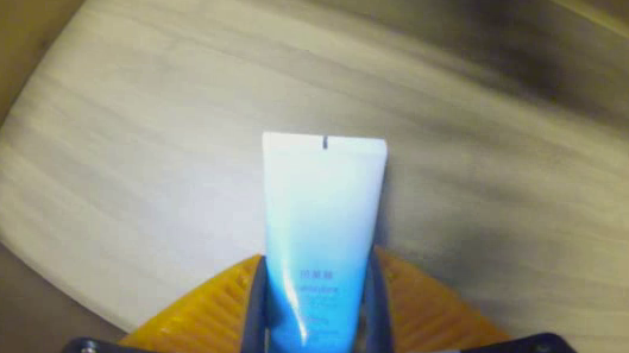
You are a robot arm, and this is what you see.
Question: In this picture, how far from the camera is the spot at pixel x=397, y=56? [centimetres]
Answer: Roughly 19.1 cm

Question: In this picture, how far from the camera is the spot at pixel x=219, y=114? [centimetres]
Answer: Roughly 18.3 cm

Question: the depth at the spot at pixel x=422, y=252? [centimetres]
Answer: Roughly 17.2 cm

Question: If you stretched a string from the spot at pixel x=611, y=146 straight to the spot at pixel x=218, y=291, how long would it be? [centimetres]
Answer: Roughly 22.0 cm

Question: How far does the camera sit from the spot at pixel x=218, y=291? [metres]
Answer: Roughly 0.119 m

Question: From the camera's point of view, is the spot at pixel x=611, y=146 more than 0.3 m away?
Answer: No

